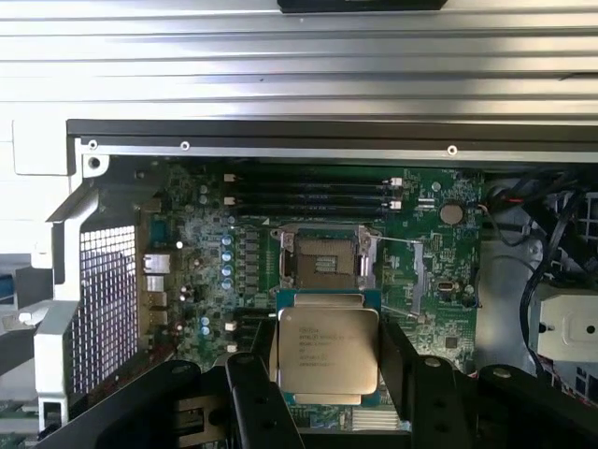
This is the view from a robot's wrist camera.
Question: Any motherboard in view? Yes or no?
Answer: Yes

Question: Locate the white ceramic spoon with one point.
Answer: No white ceramic spoon in view, so I can't say.

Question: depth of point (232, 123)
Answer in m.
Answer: ~0.19 metres

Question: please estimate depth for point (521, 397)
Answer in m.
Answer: ~0.09 metres

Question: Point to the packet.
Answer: I can't answer that: there isn't a packet in the photo.

